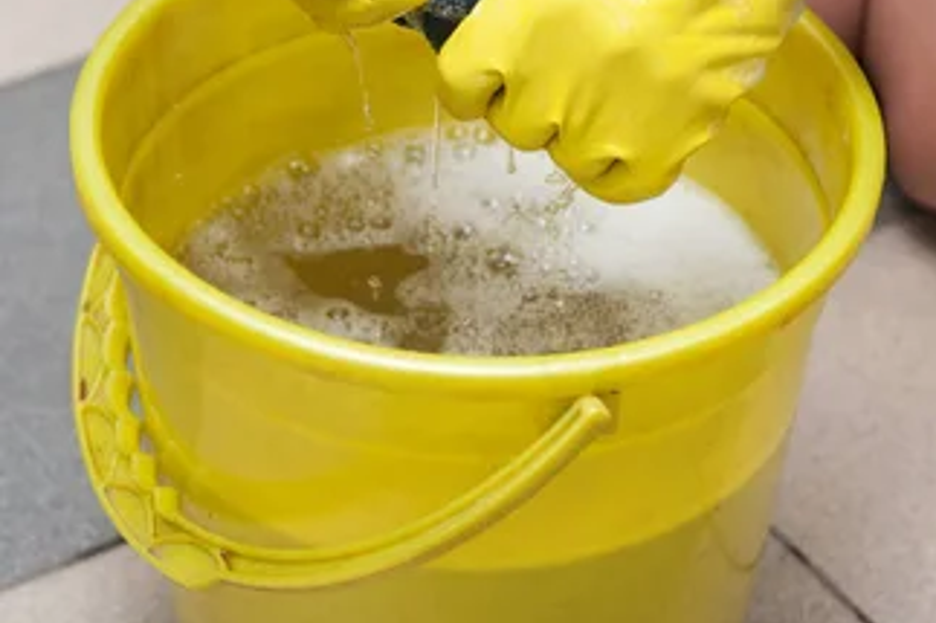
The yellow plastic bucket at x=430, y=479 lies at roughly 141 cm from the camera.
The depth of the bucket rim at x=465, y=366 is 135 cm.
